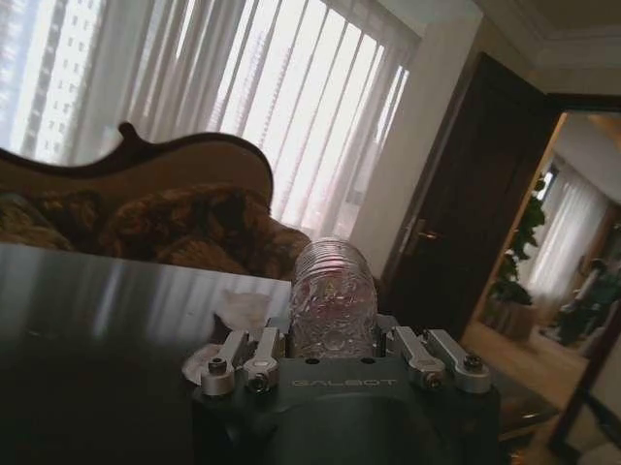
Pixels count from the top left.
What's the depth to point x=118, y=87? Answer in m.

2.10 m

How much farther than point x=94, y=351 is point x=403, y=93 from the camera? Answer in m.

2.23 m

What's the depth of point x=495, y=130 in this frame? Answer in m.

2.34 m

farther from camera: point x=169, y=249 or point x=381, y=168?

point x=381, y=168

